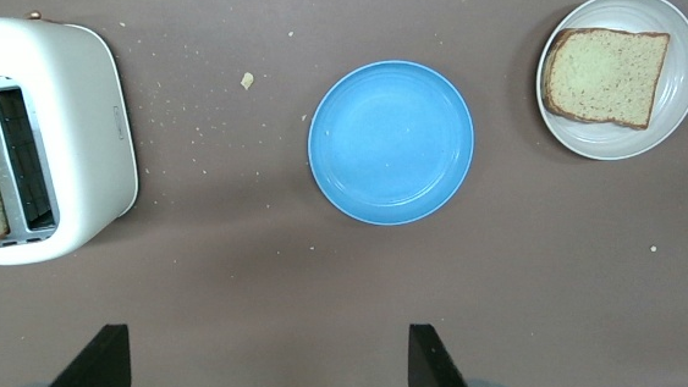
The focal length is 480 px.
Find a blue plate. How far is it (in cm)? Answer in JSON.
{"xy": [390, 138], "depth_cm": 57.9}
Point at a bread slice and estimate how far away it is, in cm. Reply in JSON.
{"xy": [603, 71], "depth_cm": 55.2}
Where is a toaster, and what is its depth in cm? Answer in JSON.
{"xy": [40, 82], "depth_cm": 40.4}
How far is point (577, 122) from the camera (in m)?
0.58
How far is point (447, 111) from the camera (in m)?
0.57
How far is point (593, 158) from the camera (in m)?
0.57
